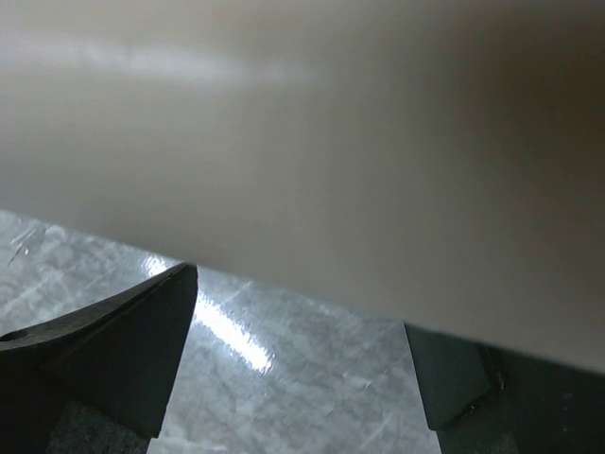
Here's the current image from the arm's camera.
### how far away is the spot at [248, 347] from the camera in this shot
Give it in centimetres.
about 25 centimetres

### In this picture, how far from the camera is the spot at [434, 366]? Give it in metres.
about 0.11 metres

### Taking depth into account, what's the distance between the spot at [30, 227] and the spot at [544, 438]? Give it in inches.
about 16 inches

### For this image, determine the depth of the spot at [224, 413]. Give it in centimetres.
about 25 centimetres

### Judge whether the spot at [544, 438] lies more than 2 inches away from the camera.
yes

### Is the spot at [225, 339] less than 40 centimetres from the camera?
yes

